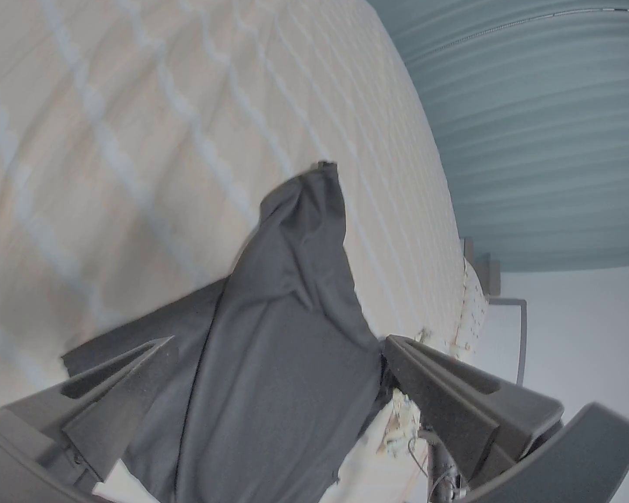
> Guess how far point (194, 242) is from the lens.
Point (194, 242) appears at a camera distance of 6.7 inches.
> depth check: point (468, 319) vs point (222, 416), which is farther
Of point (468, 319) and point (222, 416), the camera is farther from point (468, 319).
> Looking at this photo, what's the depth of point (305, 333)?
The estimated depth of point (305, 333) from the camera is 10.3 inches.
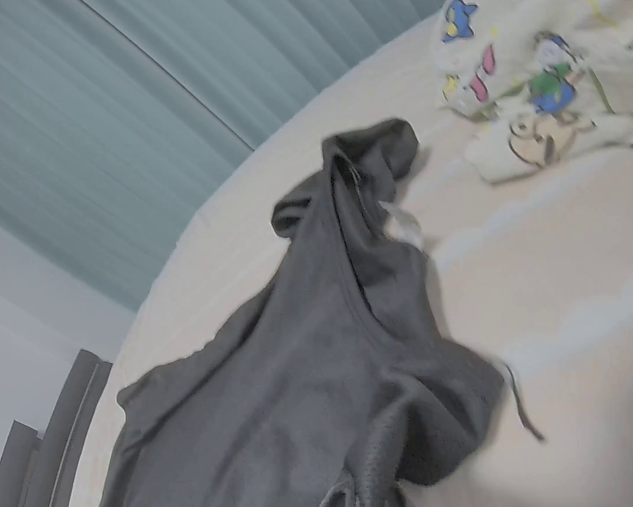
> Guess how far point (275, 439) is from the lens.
Point (275, 439) appears at a camera distance of 5.8 inches.
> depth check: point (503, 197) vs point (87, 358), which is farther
Of point (503, 197) and point (87, 358), the camera is farther from point (87, 358).
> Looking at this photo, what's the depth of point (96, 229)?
The estimated depth of point (96, 229) from the camera is 71.8 inches.
